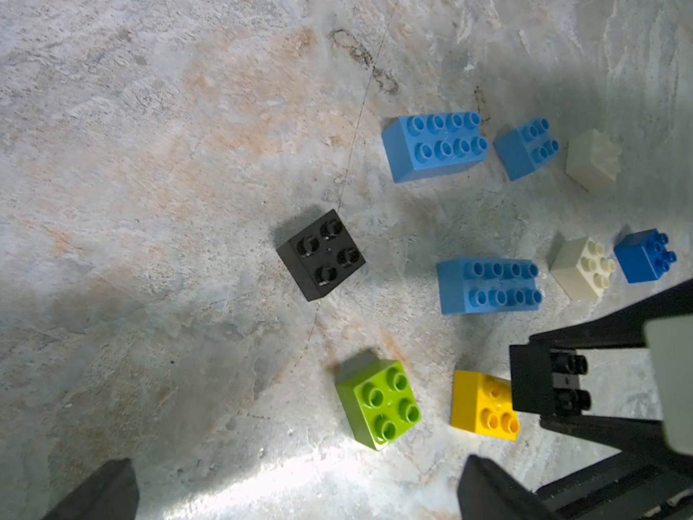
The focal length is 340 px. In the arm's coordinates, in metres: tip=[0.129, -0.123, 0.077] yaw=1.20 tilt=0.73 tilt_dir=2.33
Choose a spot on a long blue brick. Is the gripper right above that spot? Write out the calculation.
Long blue brick: pixel (480, 283)
Spot straight below the gripper: (240, 419)
Gap right in the picture ≈ 0.142 m
Gap up in the picture ≈ 0.067 m
Picture right, in the arm's axes = (cos(yaw), sin(yaw)) = (cos(1.20), sin(1.20)) = (0.362, 0.932)
Picture up, in the arm's axes = (-sin(yaw), cos(yaw)) = (-0.932, 0.362)
Move = gap right × picture right + gap up × picture up = 0.142 × (0.362, 0.932) + 0.067 × (-0.932, 0.362) = (-0.011, 0.157) m
New position = tip + move = (0.129, -0.123) + (-0.011, 0.157) = (0.118, 0.034) m
Distance to move = √((-0.011)² + 0.157²) = 0.157 m
Lined up (within 0.02 m)? 0.157 ≥ 0.02, so no
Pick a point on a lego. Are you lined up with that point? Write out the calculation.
Lego: pixel (432, 145)
Spot straight below the gripper: (240, 419)
Gap right in the picture ≈ 0.112 m
Gap up in the picture ≈ 0.145 m
Picture right, in the arm's axes = (cos(yaw), sin(yaw)) = (cos(1.20), sin(1.20)) = (0.362, 0.932)
Picture up, in the arm's axes = (-sin(yaw), cos(yaw)) = (-0.932, 0.362)
Move = gap right × picture right + gap up × picture up = 0.112 × (0.362, 0.932) + 0.145 × (-0.932, 0.362) = (-0.095, 0.157) m
New position = tip + move = (0.129, -0.123) + (-0.095, 0.157) = (0.034, 0.034) m
Distance to move = √((-0.095)² + 0.157²) = 0.184 m
Lined up (within 0.02 m)? 0.184 ≥ 0.02, so no
